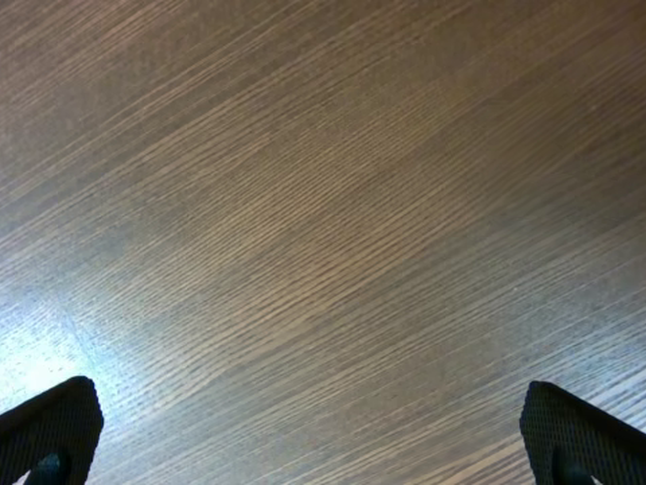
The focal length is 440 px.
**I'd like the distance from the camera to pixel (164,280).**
26 centimeters

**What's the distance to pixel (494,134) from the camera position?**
25 centimeters

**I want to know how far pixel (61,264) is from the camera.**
27 centimeters

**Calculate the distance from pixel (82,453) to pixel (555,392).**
10 centimeters

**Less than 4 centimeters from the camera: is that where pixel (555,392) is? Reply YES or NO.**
NO

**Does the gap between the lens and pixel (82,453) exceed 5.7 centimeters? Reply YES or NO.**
YES

